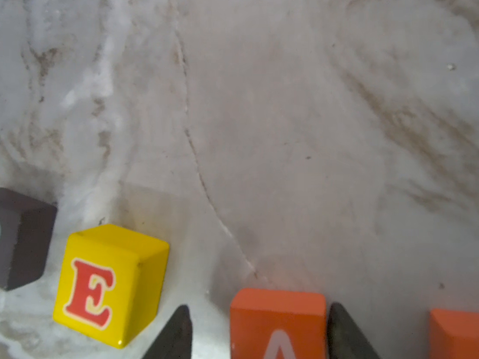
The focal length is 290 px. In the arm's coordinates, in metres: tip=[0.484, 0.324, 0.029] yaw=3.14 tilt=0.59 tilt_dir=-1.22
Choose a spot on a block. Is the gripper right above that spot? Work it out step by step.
Block: pixel (279, 351)
Where the gripper would land: (262, 320)
Error right in the picture ≈ 0.007 m
Error up in the picture ≈ -0.005 m
Picture right, in the arm's axes = (cos(yaw), sin(yaw)) = (cos(3.14), sin(3.14)) = (-1.000, 0.002)
Picture up, in the arm's axes = (-sin(yaw), cos(yaw)) = (-0.002, -1.000)
Move = error right × picture right + error up × picture up = 0.007 × (-1.000, 0.002) + (-0.005) × (-0.002, -1.000) = (-0.007, 0.005) m
Goal = tip + move = (0.484, 0.324) + (-0.007, 0.005) = (0.477, 0.329) m
Distance to move = √((-0.007)² + 0.005²) = 0.009 m
Lined up (within 0.02 m)? 0.009 < 0.02, so yes
